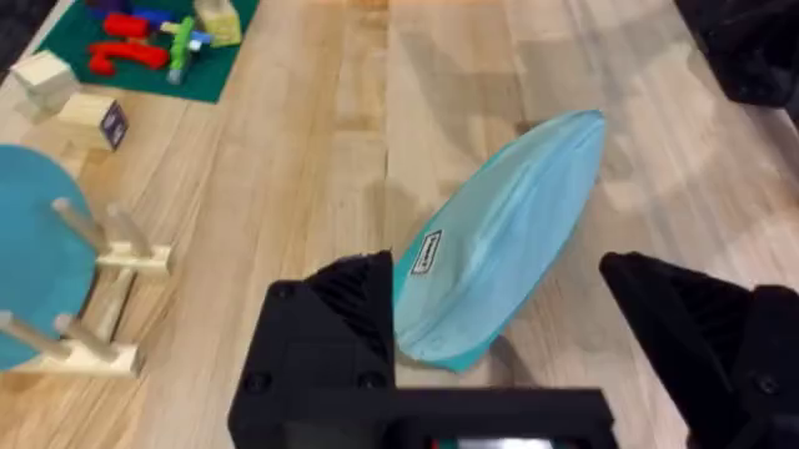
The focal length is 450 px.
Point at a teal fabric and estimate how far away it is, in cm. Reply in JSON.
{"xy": [467, 280], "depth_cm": 23.3}
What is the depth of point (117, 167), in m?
0.34
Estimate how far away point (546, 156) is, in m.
0.28
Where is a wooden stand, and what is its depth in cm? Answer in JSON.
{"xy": [84, 354], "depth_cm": 25.6}
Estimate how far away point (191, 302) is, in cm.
29.8
